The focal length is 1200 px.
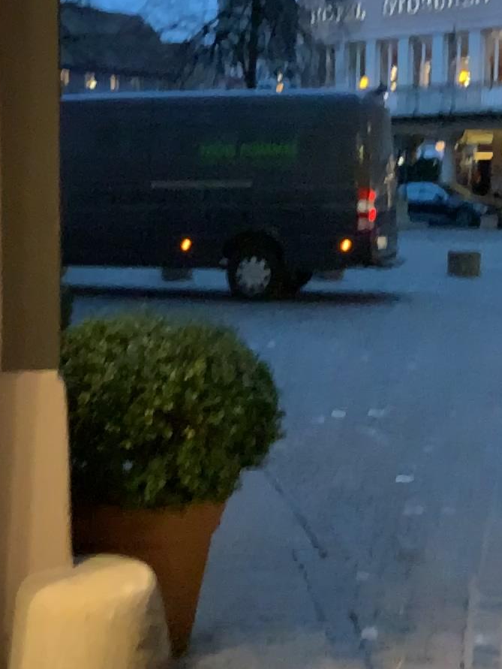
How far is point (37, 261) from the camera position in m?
3.08

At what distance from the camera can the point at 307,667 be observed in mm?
3605

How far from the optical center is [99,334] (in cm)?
350

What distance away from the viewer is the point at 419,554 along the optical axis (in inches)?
183

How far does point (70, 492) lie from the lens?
346cm

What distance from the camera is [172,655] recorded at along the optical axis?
3161 millimetres

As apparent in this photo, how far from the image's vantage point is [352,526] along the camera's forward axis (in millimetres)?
4961

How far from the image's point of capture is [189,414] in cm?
341
